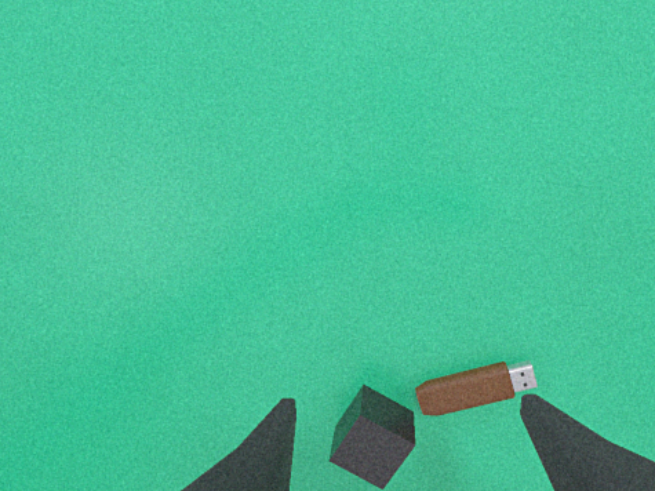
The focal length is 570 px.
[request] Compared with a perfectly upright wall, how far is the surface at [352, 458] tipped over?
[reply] 90°
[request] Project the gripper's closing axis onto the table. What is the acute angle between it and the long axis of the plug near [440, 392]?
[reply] 17°
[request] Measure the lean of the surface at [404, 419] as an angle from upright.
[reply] 0°
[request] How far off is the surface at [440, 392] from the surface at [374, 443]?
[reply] 3.8 cm
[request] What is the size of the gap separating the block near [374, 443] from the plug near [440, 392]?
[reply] 0.5 cm
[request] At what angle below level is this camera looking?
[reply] 74°
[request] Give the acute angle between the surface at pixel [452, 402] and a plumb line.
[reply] 88°
